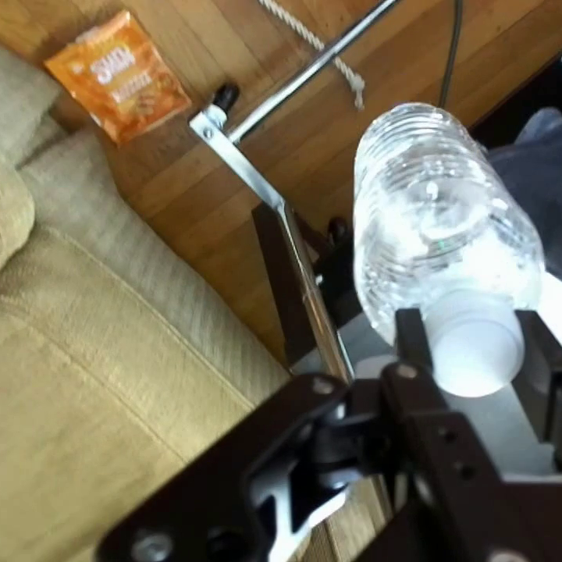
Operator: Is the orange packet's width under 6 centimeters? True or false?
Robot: False
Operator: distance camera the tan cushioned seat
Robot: 52.2 centimeters
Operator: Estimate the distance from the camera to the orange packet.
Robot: 82.9 centimeters
